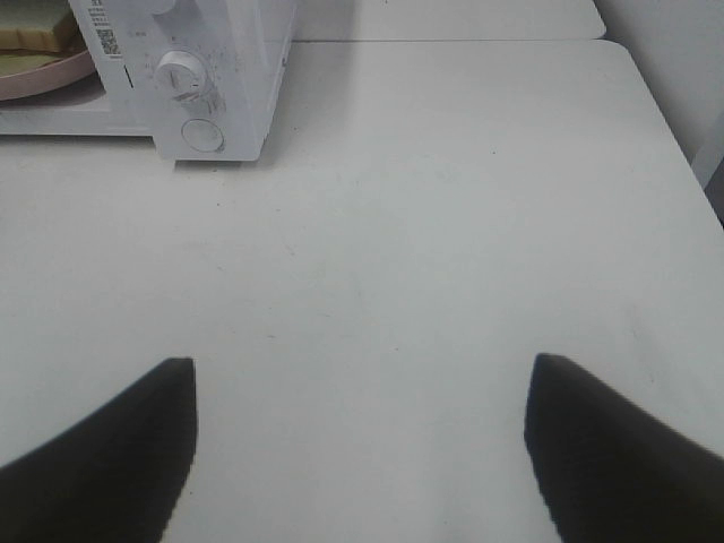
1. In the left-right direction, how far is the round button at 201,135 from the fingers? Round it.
Left: 13 cm.
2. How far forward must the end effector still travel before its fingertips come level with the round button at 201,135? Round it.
About 41 cm.
